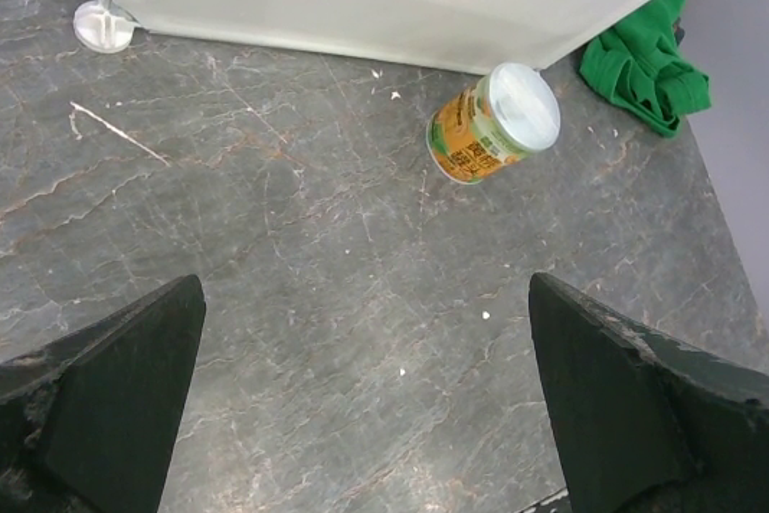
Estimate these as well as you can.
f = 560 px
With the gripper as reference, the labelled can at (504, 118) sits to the right.
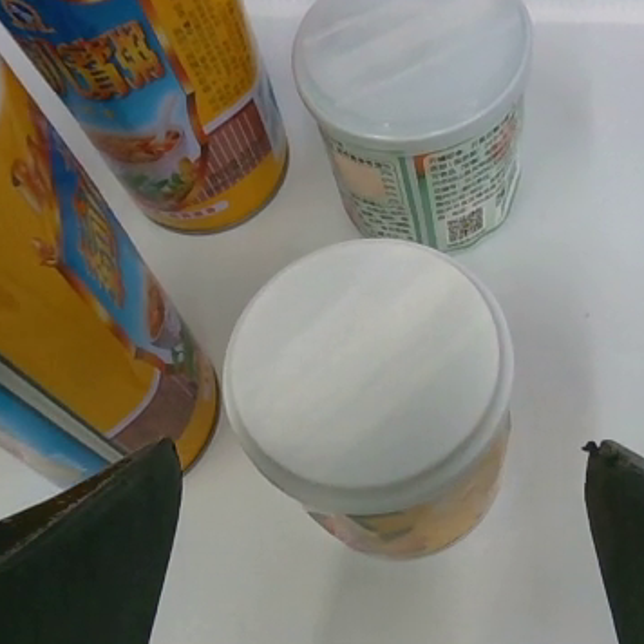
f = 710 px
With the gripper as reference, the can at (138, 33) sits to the left.
